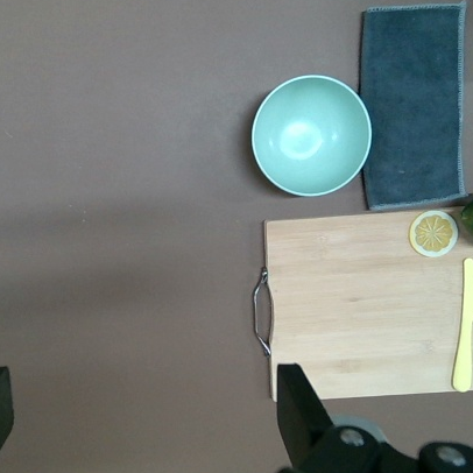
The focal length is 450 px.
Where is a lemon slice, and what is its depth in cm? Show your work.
Position in the image: (433, 232)
Opposite edges: (409, 233), (457, 233)
Size in pixels = 457 − 409 = 48 px
Actual size ≈ 5.9 cm
Distance from the camera = focal length × actual size / size in pixels = 450 × 5.9 / 48 = 55.3 cm
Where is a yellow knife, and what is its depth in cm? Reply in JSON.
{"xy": [465, 323], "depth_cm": 56.3}
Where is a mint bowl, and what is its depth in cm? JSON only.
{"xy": [310, 134], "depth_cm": 54.3}
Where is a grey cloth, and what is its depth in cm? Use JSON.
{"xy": [413, 104], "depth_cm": 54.2}
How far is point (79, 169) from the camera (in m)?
0.557
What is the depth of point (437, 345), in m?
0.569
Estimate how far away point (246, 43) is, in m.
0.539
